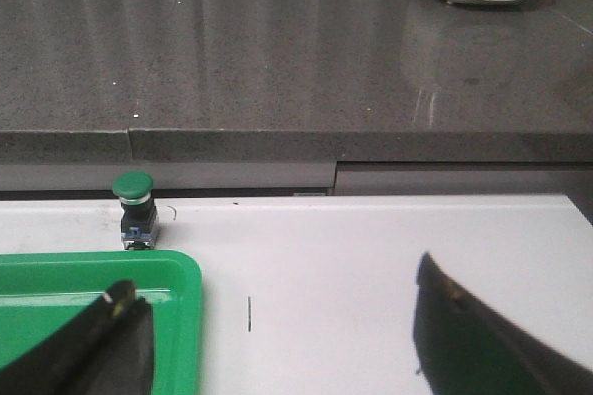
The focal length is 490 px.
How far would my fingertips travel in a straight line to get to the green button? [millimeters]
381 millimeters.
